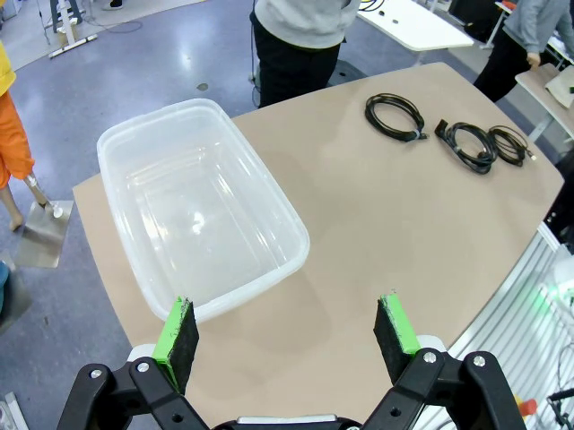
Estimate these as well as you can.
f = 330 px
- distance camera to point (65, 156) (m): 1.62
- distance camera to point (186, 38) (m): 2.36
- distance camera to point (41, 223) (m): 1.38
